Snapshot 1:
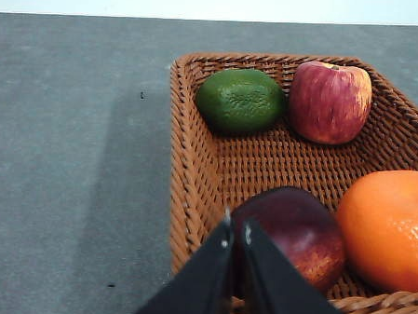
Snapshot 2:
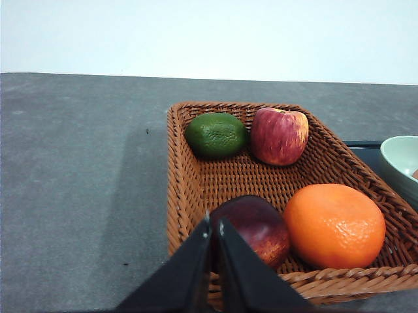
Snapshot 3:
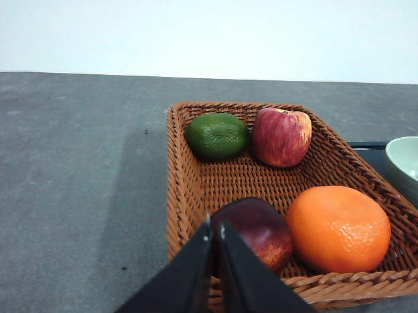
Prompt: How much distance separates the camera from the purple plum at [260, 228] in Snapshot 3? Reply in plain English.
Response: Along the camera's viewing axis, the purple plum at [260, 228] in Snapshot 3 is 20.7 cm out.

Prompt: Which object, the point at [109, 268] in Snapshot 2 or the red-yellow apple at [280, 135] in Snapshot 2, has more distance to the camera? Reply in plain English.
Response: Of the point at [109, 268] in Snapshot 2 and the red-yellow apple at [280, 135] in Snapshot 2, the camera is farther from the red-yellow apple at [280, 135] in Snapshot 2.

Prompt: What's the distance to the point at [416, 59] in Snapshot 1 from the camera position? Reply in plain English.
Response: The point at [416, 59] in Snapshot 1 sits 60.1 cm from the camera.

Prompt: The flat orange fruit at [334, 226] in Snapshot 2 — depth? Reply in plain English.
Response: The depth of the flat orange fruit at [334, 226] in Snapshot 2 is 21.7 cm.

